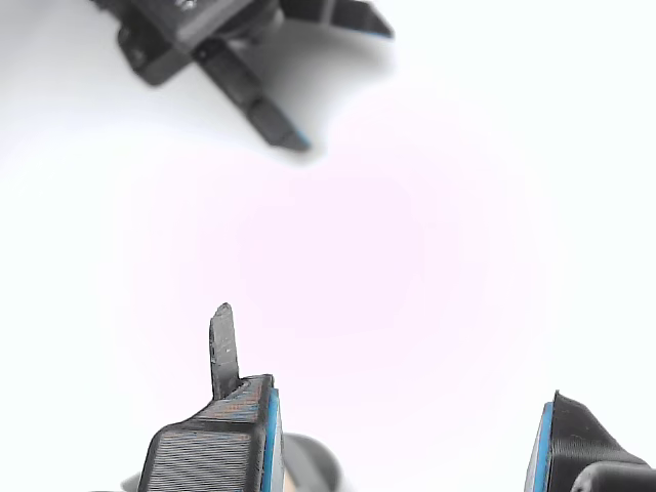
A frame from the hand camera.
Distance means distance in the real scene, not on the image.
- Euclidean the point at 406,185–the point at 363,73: 3 inches
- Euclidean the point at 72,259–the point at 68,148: 3 inches
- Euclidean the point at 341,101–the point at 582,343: 8 inches
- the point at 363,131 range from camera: 16 inches
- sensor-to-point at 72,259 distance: 17 inches
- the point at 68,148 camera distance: 19 inches
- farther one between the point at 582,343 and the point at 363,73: the point at 363,73
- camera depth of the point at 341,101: 16 inches
